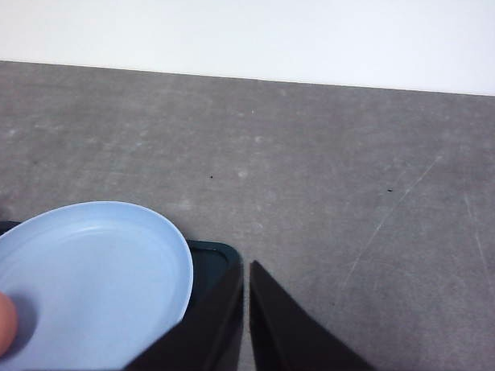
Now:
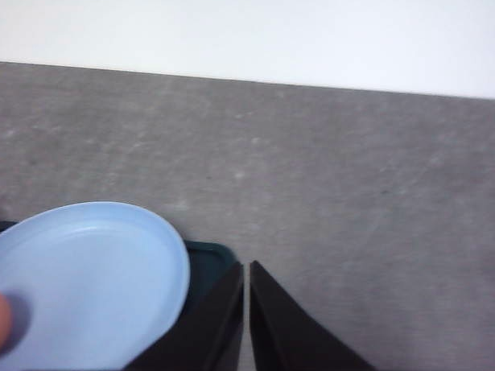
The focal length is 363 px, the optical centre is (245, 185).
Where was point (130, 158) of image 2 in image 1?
[133, 158]
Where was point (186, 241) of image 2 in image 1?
[190, 240]
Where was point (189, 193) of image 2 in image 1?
[193, 192]
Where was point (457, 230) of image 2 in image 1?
[464, 229]
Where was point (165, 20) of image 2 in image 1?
[167, 18]
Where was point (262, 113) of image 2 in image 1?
[265, 112]
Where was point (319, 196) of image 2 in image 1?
[323, 195]
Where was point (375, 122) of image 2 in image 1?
[379, 120]
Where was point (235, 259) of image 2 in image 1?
[240, 259]
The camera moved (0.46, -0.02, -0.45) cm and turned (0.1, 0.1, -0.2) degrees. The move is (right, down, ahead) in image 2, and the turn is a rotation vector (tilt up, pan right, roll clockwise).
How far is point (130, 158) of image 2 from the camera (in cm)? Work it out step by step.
Same point in image 1: (133, 158)
Lens distortion: small
With the camera's turn undone = (133, 158) rotated by (-0.1, -0.1, 0.2) degrees = (132, 158)
Disparity in x = 132 - 130 = 2 px, too small to triangulate
Depth by eye ≈ 49.6 cm
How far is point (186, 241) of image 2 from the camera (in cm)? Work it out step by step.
Same point in image 1: (190, 240)
Lens distortion: small
With the camera's turn undone = (190, 240) rotated by (-0.1, -0.1, 0.2) degrees = (189, 240)
Disparity in x = 189 - 186 = 3 px, too small to triangulate
Depth by eye ≈ 38.4 cm
